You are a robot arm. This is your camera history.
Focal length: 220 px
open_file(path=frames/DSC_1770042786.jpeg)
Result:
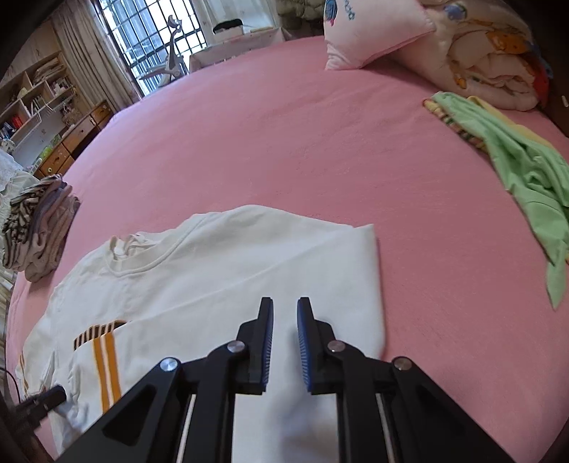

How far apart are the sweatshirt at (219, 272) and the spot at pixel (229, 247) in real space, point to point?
0.027 m
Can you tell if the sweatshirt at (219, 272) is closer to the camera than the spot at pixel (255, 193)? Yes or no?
yes
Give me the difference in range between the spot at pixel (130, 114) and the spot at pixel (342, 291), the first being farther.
0.641 m
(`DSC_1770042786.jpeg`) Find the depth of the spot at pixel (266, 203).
0.233 m
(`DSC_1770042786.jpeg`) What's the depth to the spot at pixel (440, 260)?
0.155 m
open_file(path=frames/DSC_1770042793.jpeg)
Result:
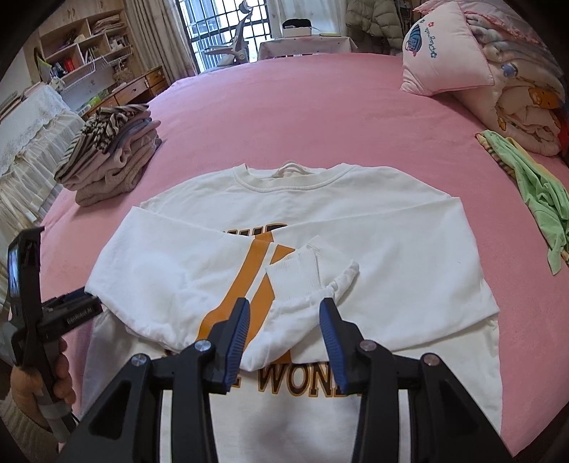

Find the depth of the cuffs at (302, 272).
0.207 m
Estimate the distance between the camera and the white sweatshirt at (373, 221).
0.250 m
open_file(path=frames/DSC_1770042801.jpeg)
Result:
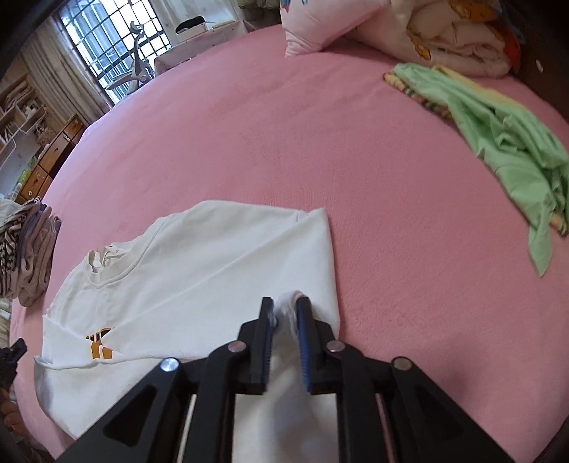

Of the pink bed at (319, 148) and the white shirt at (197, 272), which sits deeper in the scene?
the pink bed
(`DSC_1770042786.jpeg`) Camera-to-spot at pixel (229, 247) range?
0.203 m
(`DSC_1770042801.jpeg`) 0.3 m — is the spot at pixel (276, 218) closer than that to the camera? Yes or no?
yes
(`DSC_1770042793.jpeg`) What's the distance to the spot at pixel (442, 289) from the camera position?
0.180 m
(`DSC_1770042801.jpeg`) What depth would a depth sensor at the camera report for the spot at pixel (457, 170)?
0.187 m
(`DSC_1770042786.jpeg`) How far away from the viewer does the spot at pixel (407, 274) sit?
0.156 m
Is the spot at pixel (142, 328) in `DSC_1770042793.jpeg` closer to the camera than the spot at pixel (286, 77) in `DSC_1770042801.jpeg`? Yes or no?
yes
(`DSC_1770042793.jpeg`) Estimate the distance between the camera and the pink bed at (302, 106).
0.485 m
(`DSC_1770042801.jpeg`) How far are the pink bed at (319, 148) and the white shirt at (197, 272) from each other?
0.187 m
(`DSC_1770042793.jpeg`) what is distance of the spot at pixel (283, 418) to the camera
0.132 m
